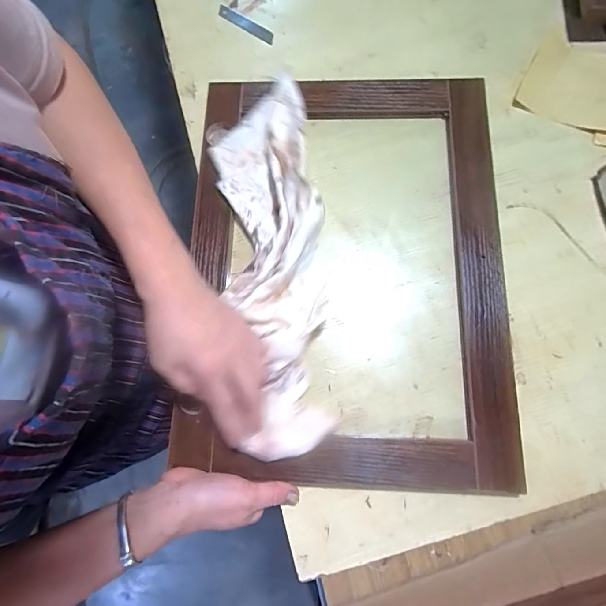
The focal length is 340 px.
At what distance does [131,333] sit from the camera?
349 mm

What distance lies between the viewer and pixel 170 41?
474 millimetres

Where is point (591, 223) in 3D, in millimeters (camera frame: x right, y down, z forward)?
(330, -91, 392)

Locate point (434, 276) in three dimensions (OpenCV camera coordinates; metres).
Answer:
(0.148, -0.030, 0.386)

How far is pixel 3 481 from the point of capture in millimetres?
182

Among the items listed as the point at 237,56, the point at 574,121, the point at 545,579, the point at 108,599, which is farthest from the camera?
the point at 108,599

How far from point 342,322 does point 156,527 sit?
0.25m

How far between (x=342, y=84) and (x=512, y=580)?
0.57 m

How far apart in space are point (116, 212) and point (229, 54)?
1.082 feet

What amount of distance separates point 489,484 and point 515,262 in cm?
23.4

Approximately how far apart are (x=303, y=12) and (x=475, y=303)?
1.534 ft

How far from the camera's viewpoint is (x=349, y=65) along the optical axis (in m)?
0.45

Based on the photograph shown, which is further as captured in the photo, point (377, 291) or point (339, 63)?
point (339, 63)

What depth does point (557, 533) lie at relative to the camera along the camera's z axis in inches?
13.21

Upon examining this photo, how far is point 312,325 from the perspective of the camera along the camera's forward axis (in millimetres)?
340

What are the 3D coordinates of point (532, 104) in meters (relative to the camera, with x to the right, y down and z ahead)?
(0.284, -0.246, 0.424)

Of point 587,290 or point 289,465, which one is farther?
point 587,290

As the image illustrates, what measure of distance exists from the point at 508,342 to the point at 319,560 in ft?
0.95

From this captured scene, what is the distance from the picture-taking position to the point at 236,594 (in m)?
1.10

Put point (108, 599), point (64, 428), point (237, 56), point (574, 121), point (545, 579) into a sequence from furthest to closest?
point (108, 599) > point (237, 56) > point (574, 121) > point (545, 579) > point (64, 428)

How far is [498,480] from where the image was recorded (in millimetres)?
330

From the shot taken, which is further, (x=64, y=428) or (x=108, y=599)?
(x=108, y=599)

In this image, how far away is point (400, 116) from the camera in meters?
0.43
